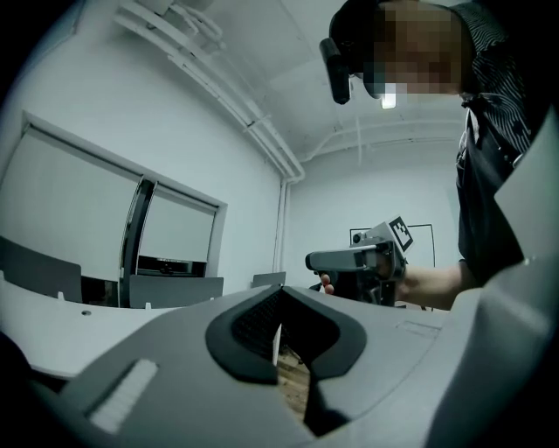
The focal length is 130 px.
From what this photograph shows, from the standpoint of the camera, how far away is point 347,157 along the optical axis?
246.9cm

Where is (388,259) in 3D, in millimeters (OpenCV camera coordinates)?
(156, 54, 153)

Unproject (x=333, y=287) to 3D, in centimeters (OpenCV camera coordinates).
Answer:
(8.8, 10.8, 19.3)

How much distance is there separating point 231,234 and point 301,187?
185.5cm

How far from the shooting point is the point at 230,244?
1.444 meters

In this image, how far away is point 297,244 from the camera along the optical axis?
2427 millimetres

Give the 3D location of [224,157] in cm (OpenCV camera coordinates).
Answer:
(-66.5, -77.8, 145.2)

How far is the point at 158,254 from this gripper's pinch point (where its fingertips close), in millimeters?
1381

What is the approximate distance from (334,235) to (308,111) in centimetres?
227.3

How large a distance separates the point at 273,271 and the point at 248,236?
2.790 feet

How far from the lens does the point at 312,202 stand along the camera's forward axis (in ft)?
8.322

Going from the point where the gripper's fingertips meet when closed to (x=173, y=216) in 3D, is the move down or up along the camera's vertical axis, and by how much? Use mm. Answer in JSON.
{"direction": "up", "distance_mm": 101}

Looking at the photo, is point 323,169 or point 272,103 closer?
point 272,103

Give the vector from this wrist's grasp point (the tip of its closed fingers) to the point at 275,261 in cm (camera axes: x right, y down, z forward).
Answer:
(-7.3, 63.4, 211.1)

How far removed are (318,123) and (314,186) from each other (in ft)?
4.166

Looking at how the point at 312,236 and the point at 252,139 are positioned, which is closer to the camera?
the point at 252,139

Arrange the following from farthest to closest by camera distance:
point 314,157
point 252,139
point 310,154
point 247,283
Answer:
1. point 314,157
2. point 310,154
3. point 252,139
4. point 247,283

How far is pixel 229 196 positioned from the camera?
1.495 meters

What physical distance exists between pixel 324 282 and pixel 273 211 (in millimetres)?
2187

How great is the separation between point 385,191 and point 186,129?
3.013 metres

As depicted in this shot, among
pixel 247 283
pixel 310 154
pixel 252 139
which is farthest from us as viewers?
pixel 310 154

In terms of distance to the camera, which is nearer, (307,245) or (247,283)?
(247,283)

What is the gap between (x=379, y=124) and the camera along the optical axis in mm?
1701

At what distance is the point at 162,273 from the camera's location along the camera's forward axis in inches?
40.41

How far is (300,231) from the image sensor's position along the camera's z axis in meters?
2.481

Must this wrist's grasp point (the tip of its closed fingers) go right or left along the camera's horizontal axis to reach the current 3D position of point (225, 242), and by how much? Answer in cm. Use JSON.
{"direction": "left", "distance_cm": 60.2}

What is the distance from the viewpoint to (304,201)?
262.4 centimetres
